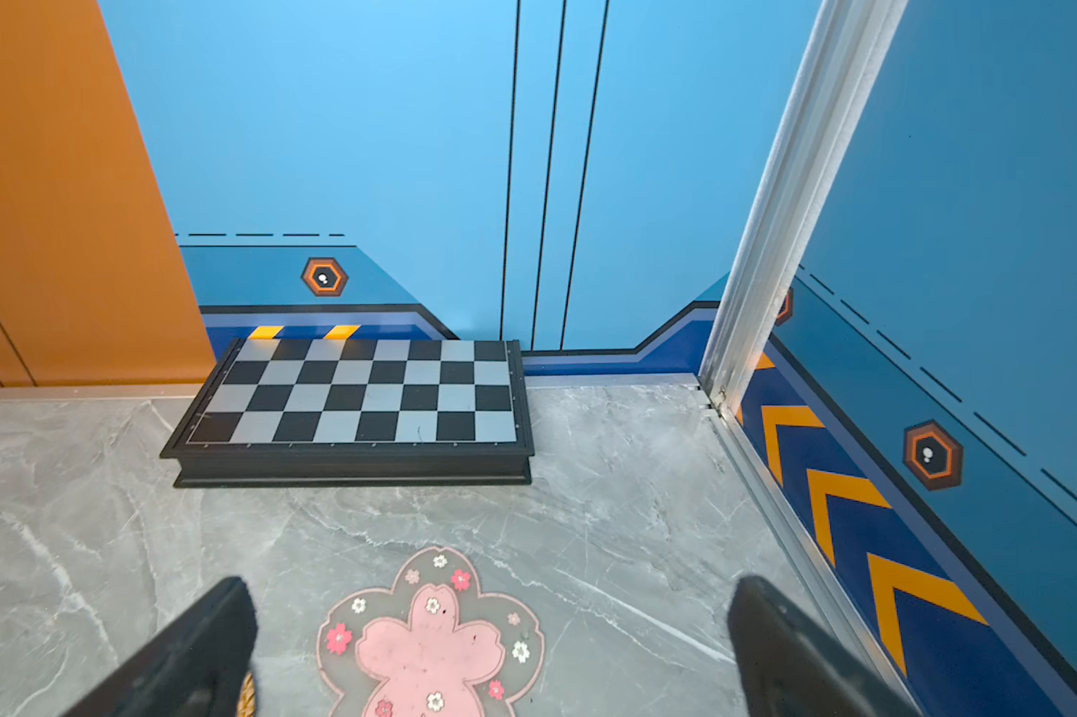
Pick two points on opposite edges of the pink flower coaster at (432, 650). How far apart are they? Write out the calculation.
True span: about 15.1 cm
Opposite edges: (318, 658), (542, 658)
Span in pixels = 542 - 318 = 224 px
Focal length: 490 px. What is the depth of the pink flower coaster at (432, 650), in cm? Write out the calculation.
Depth = focal length * true span / span in pixels = 490 * 15.1 / 224 = 33.0 cm
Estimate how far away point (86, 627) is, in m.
0.336
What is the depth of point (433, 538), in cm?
40.0
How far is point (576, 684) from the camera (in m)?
0.321
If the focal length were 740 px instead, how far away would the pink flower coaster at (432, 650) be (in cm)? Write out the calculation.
Depth = focal length * true span / span in pixels = 740 * 15.1 / 224 = 49.9 cm
